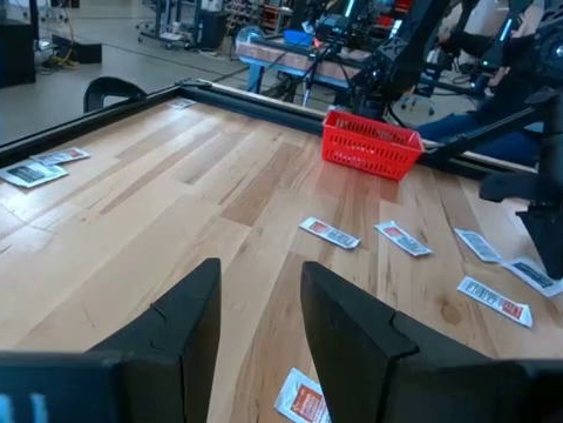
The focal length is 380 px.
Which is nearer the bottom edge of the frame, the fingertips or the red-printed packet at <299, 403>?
The red-printed packet at <299, 403>.
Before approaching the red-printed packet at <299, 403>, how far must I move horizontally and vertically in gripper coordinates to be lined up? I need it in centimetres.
right: 3.1; down: 13.8
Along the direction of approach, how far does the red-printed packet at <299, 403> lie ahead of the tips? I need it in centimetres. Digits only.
8.8
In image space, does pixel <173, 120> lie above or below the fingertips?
Above.
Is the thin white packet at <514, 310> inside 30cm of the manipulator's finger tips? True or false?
False.
